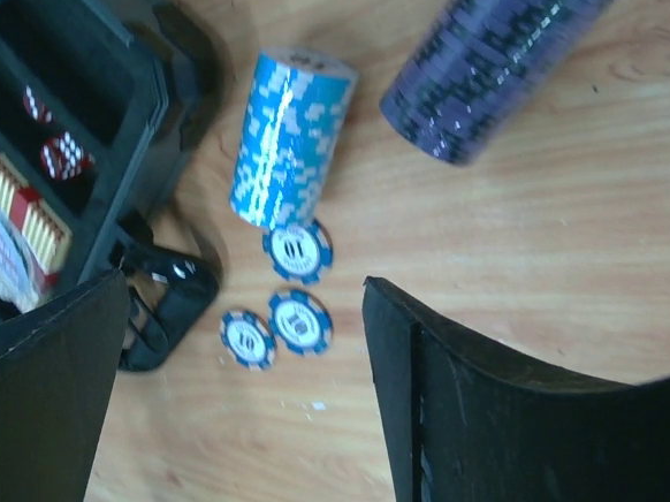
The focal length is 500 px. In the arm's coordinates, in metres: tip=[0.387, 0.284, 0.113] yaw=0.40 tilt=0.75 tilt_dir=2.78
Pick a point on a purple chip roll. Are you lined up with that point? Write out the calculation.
Purple chip roll: pixel (470, 78)
Going straight down, the gripper lands at: (369, 197)
Gap right in the picture ≈ 0.045 m
Gap up in the picture ≈ 0.057 m
Picture right, in the arm's axes = (cos(yaw), sin(yaw)) = (cos(0.40), sin(0.40)) = (0.921, 0.389)
Picture up, in the arm's axes = (-sin(yaw), cos(yaw)) = (-0.389, 0.921)
Move = gap right × picture right + gap up × picture up = 0.045 × (0.921, 0.389) + 0.057 × (-0.389, 0.921) = (0.019, 0.070) m
New position = tip + move = (0.387, 0.284) + (0.019, 0.070) = (0.406, 0.354) m
Distance to move = √(0.019² + 0.070²) = 0.073 m
Lined up (within 0.02 m)? 0.073 ≥ 0.02, so no
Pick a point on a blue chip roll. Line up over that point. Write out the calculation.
Blue chip roll: pixel (303, 84)
Going straight down, the gripper lands at: (369, 197)
Gap right in the picture ≈ -0.013 m
Gap up in the picture ≈ 0.052 m
Picture right, in the arm's axes = (cos(yaw), sin(yaw)) = (cos(0.40), sin(0.40)) = (0.921, 0.389)
Picture up, in the arm's axes = (-sin(yaw), cos(yaw)) = (-0.389, 0.921)
Move = gap right × picture right + gap up × picture up = -0.013 × (0.921, 0.389) + 0.052 × (-0.389, 0.921) = (-0.032, 0.043) m
New position = tip + move = (0.387, 0.284) + (-0.032, 0.043) = (0.355, 0.327) m
Distance to move = √((-0.032)² + 0.043²) = 0.054 m
Lined up before moving (within 0.02 m)? 0.054 ≥ 0.02, so no
